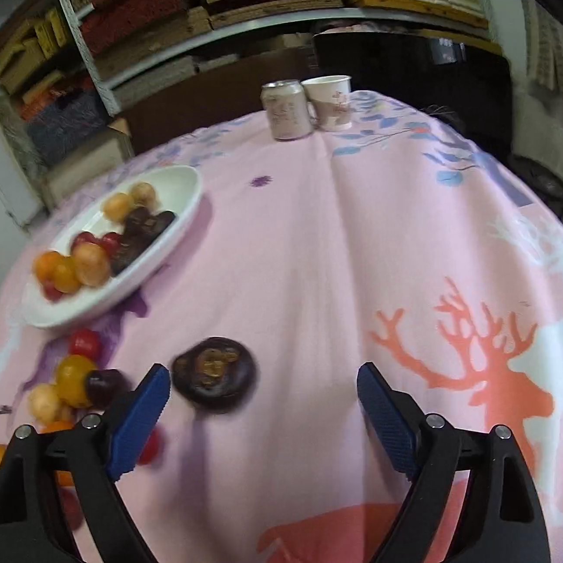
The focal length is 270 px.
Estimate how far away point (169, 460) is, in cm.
12.4
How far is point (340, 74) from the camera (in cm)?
72.5
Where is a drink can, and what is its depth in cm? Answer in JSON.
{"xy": [287, 111], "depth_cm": 31.5}
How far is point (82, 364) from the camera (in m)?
0.151
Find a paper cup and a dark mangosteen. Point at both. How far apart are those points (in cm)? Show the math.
Paper cup: at (330, 102), depth: about 30.4 cm
Dark mangosteen: at (214, 379), depth: about 13.1 cm
Gap in the image plane: about 34.1 cm
Depth gap = 30.4 - 13.1 = 17.3 cm
Distance = sqrt(gap in the image plane^2 + depth gap^2) = sqrt(34.1^2 + 17.3^2) = 38.2 cm
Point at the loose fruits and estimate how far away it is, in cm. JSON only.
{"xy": [74, 380], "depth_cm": 14.0}
